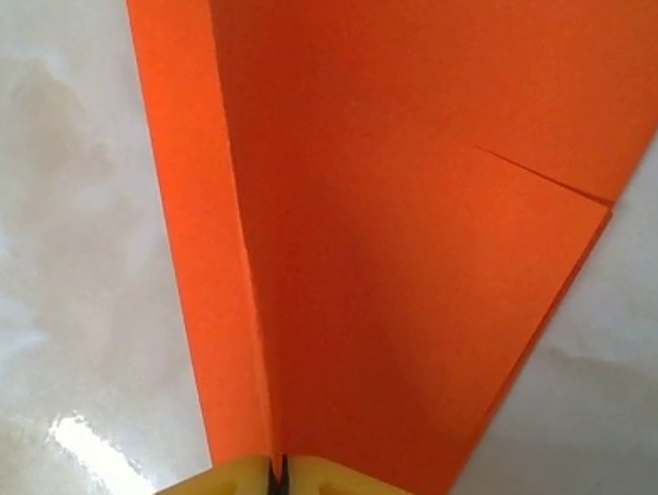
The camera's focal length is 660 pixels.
Input: i need the depth for pixel (x=231, y=71)
Output: It's about 0.116 m away.
Input: How far off is pixel (x=167, y=468) from pixel (x=421, y=218)?
Output: Roughly 0.059 m in a straight line.
Input: From where this photo was taken, how far away is pixel (x=640, y=186)?
Output: Roughly 0.098 m from the viewpoint.
Input: Estimate the camera's range to pixel (x=91, y=49).
Output: Around 0.128 m.
Input: How far is pixel (x=167, y=468) from me, looking through this camera?
Output: Pixel (x=167, y=468) sits about 0.110 m away.
Input: What's the depth of pixel (x=537, y=452) in this frame?
Output: I'd estimate 0.096 m.
